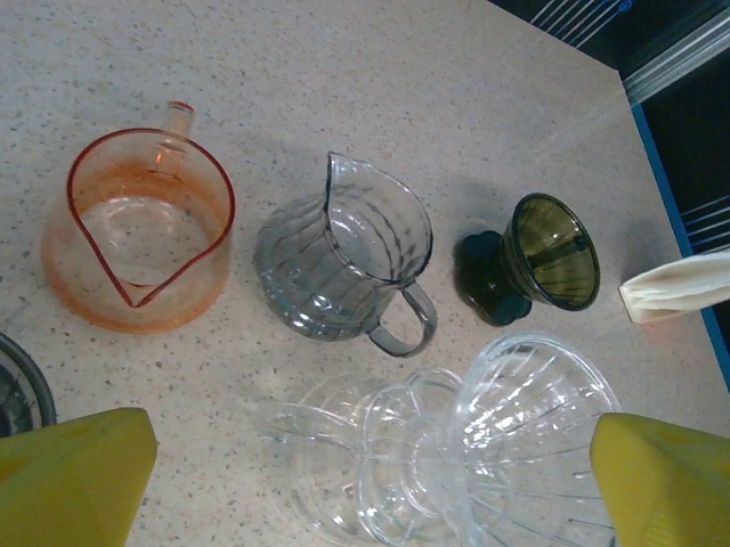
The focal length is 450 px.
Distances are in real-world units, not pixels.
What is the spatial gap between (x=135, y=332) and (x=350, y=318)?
0.130m

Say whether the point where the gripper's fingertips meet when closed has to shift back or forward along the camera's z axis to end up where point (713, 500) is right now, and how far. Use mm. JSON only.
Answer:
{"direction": "back", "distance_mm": 31}

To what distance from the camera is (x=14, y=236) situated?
251 millimetres

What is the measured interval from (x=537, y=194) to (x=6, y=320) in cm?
38.3

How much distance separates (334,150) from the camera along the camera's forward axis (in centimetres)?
39.3

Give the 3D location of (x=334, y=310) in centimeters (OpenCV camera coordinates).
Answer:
(-1.9, 2.4, 28.5)

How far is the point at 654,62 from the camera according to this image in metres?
0.764

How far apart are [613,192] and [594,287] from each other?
1.048ft

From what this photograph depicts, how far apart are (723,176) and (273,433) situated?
31.00 inches

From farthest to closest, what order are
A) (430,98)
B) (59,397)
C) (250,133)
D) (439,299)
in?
(430,98) → (439,299) → (250,133) → (59,397)

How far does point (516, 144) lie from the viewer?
54.3 centimetres

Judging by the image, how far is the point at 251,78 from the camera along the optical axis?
1.223 ft

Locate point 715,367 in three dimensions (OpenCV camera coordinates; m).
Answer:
(0.490, 0.132, 0.613)

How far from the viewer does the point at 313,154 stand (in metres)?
0.379

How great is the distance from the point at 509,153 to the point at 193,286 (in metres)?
0.401

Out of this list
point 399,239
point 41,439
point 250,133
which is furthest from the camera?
point 250,133

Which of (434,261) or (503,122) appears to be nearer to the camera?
(434,261)

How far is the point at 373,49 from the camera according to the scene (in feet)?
1.526

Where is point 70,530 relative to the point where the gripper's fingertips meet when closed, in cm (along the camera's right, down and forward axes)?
(-4.8, 0.7, -2.3)

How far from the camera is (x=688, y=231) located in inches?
28.63

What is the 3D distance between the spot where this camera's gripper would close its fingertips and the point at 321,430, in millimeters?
225

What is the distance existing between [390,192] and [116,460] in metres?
0.237

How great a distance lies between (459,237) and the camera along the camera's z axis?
0.436 metres

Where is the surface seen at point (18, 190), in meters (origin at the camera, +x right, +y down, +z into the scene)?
(-0.205, -0.049, 0.260)

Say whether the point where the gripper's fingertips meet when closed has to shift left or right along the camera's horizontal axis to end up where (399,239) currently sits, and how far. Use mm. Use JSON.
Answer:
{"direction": "right", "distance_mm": 24}

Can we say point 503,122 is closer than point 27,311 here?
No

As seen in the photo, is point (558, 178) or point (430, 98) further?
point (558, 178)
